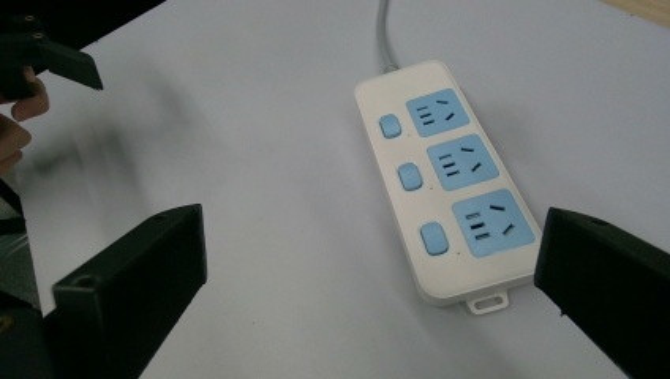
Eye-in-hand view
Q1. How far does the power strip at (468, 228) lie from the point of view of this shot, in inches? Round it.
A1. about 7in

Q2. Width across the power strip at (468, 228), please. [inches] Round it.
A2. about 3in

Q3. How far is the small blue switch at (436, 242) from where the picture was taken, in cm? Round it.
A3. about 19cm

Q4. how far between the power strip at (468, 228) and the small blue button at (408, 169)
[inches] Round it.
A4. about 2in

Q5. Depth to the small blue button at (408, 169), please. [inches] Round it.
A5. about 8in

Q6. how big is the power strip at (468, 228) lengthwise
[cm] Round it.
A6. about 17cm

